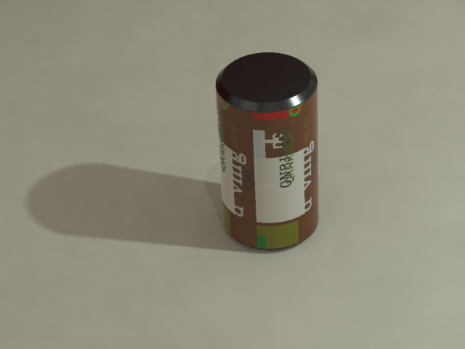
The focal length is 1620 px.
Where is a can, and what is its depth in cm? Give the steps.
Position in the image: (268, 150)
Endpoints: (266, 52), (269, 249)
Size in pixels = sqrt((269 - 266)**2 + (249 - 52)**2) = 197 px
Physical size ~ 13.3 cm
Distance = focal length * physical size / size in pixels = 1620 * 13.3 / 197 = 109.4 cm
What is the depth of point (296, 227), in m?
1.09
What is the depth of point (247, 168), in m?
1.06
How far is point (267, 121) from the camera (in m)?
1.03
